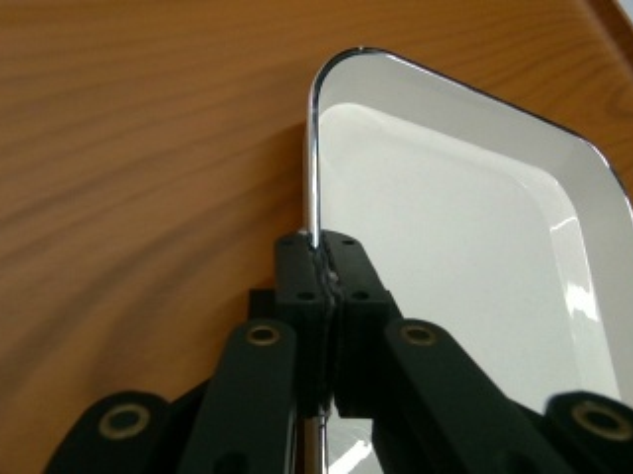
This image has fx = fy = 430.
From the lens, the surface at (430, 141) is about 18.2cm away.
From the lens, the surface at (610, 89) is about 25.7cm away.
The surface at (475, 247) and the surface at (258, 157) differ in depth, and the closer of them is the surface at (258, 157).
